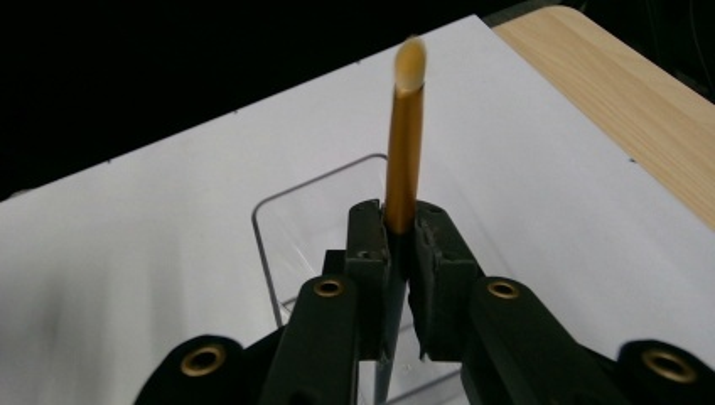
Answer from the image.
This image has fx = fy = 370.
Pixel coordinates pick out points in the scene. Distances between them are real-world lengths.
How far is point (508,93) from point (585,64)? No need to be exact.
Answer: They're about 0.10 m apart.
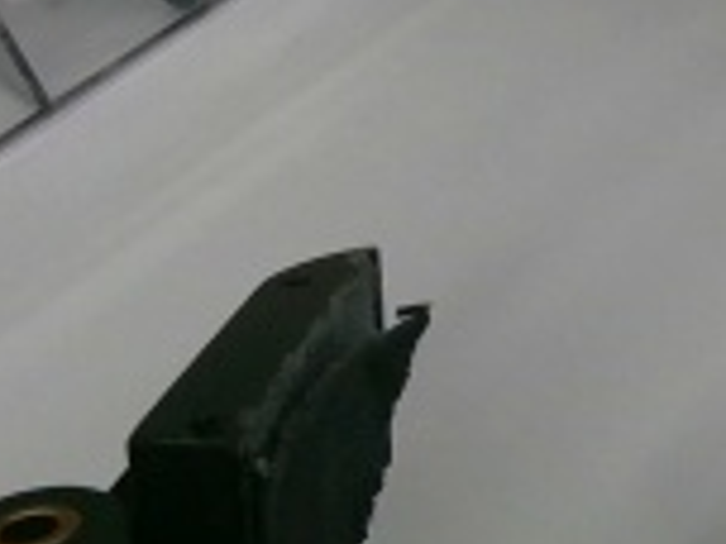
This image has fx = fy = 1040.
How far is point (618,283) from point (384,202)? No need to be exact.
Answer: They're about 0.05 m apart.
